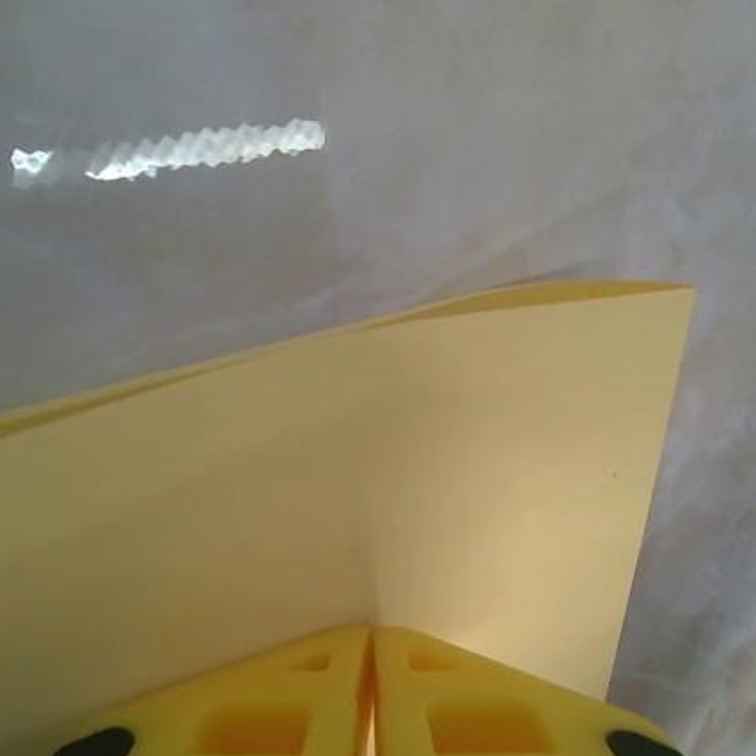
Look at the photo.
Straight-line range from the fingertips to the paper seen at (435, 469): 2.8 cm.
